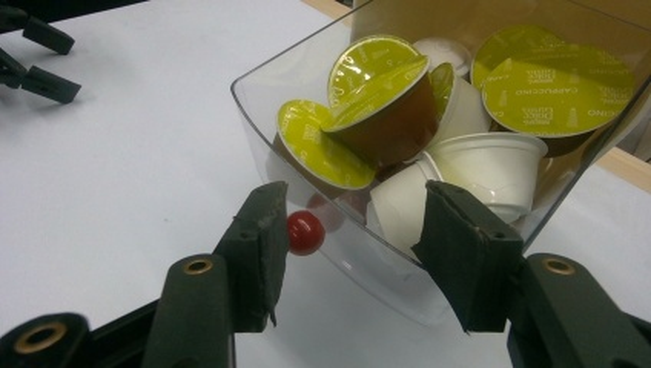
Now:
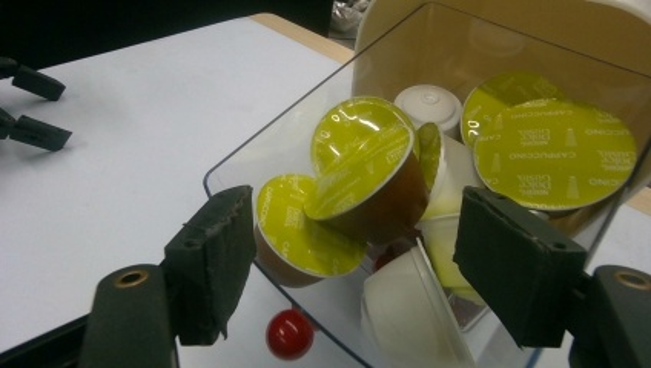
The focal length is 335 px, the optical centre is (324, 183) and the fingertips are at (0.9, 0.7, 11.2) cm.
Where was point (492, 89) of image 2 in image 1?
[503, 40]
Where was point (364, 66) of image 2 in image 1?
[379, 19]
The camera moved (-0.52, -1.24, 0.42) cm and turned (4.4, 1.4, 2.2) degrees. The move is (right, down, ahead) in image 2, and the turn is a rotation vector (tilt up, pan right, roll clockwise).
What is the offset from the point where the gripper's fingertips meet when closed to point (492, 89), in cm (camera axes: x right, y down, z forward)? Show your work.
Match in image 1: (503, 40)
Lens distortion: small, but there's too little parallax to triangulate reliably
Depth by eye ≈ 17.0 cm
Right of the camera = (x − centre x) × depth ÷ focal length = (492 − 324) × 17.0 ÷ 335 = 8.5 cm
Down from the camera = (y − centre y) × depth ÷ focal length = (89 − 183) × 17.0 ÷ 335 = -4.8 cm
From the fingertips = (right, down, depth) − fingertips = (8.5, -4.8, 17.0) − (0.9, 0.7, 11.2) = (7.6, -5.5, 5.8) cm
Between the fingers? no
